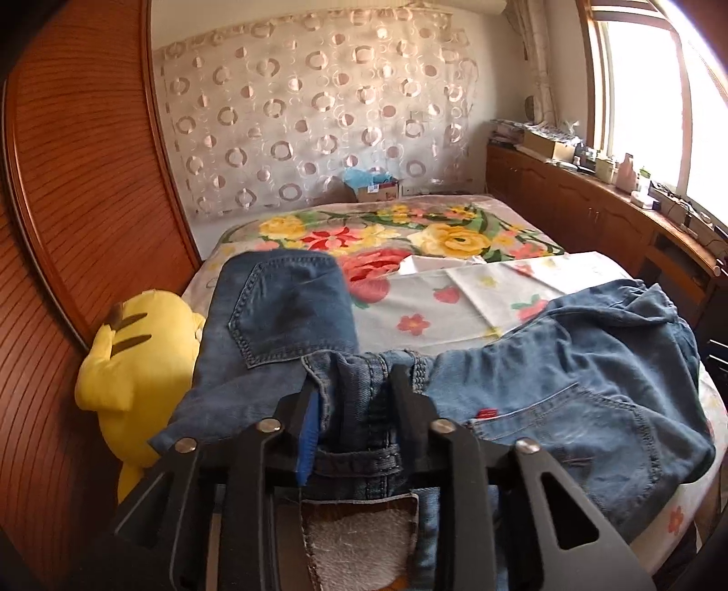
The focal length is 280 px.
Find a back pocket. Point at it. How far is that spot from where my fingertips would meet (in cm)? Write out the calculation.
Where the fingertips would meet: at (356, 379), depth ≈ 13.1 cm
Back pocket: at (291, 310), depth ≈ 25.5 cm
Ahead = object depth - fingertip depth = 25.5 - 13.1 = 12.4 cm
Right of the fingertips ≈ -6.0 cm
Down from the fingertips ≈ -3.0 cm
Straight-line distance = √(ahead² + right² + down²) = √(12.4² + (-6.0)² + (-3.0)²) = 14.1 cm
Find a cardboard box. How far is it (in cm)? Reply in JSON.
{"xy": [385, 192], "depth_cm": 167.0}
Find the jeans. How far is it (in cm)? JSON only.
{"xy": [552, 382], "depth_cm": 19.2}
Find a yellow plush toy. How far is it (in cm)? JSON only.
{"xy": [135, 374], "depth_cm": 31.7}
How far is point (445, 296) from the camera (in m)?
0.328
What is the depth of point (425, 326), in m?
0.292
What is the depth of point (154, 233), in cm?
72.9
